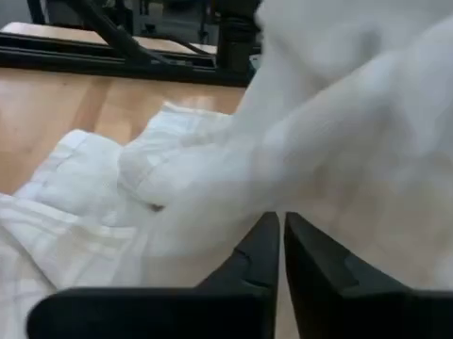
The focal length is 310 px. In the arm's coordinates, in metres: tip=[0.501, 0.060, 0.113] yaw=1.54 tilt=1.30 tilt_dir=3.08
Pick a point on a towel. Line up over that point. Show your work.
Towel: pixel (357, 141)
Going straight down, the gripper lands: below the image
Offset right in the image ≈ 0.022 m
Offset up in the image ≈ 0.018 m
Image right, in the arm's axes = (cos(yaw), sin(yaw)) = (cos(1.54), sin(1.54)) = (0.031, 1.000)
Image up, in the arm's axes = (-sin(yaw), cos(yaw)) = (-1.000, 0.031)
Move = offset right · image right + offset up · image up = 0.022 · (0.031, 1.000) + 0.018 · (-1.000, 0.031) = (-0.017, 0.023) m
Target = tip + move = (0.501, 0.060) + (-0.017, 0.023) = (0.484, 0.083) m
Length of the move = √((-0.017)² + 0.023²) = 0.029 m
Already lined up (within 0.02 m)? 0.029 ≥ 0.02, so no
